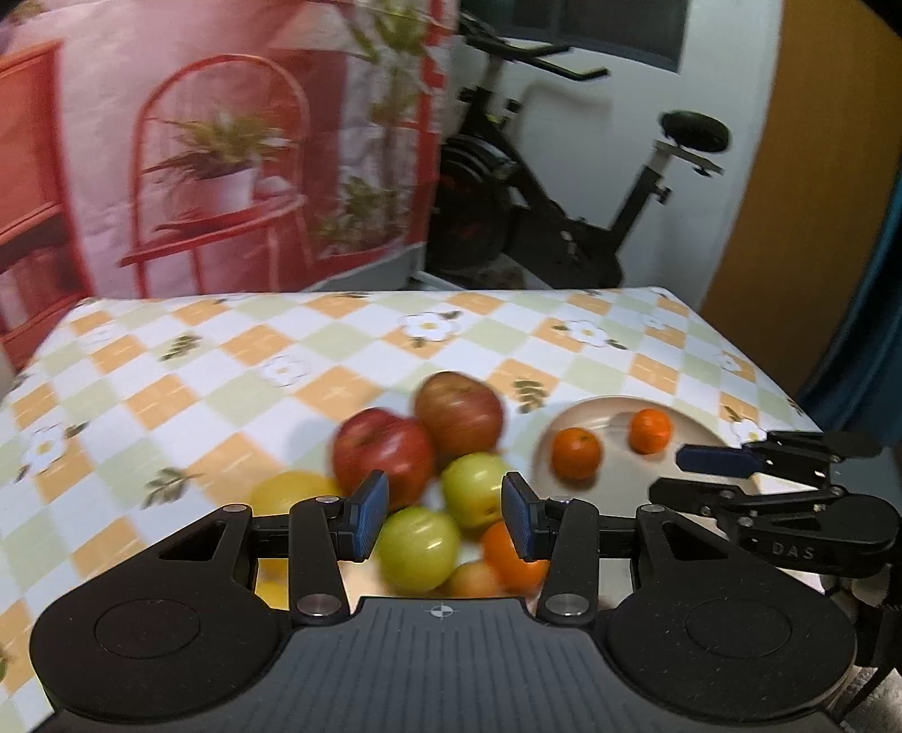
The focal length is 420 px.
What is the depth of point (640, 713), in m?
0.035
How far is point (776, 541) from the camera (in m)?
0.133
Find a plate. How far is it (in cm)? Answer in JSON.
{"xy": [624, 477], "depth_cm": 29.4}
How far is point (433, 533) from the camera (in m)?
0.204
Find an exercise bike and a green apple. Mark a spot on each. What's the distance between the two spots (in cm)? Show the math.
Exercise bike: at (477, 222), depth ≈ 133.8 cm
Green apple: at (471, 482), depth ≈ 23.5 cm
Offset across the image ≈ 59.3 cm
Depth offset = 133.8 - 23.5 = 110.3 cm
Distance = √(offset across the image² + depth offset²) = √(59.3² + 110.3²) = 125.2 cm
